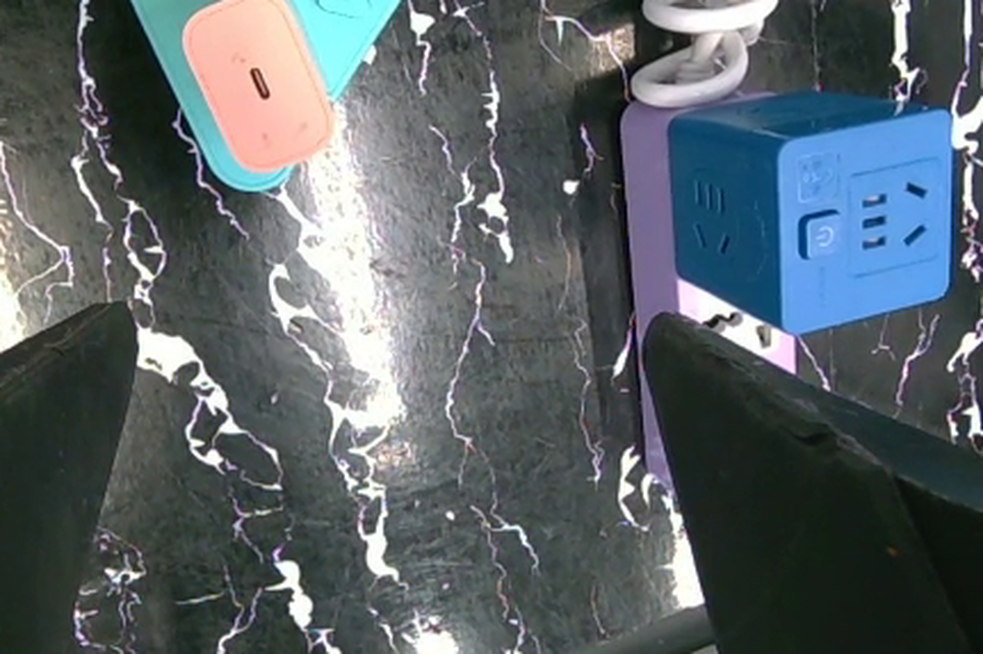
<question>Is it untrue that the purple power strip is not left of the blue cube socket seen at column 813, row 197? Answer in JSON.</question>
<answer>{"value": "yes"}</answer>
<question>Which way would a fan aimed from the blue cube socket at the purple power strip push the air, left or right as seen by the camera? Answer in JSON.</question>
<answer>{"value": "left"}</answer>
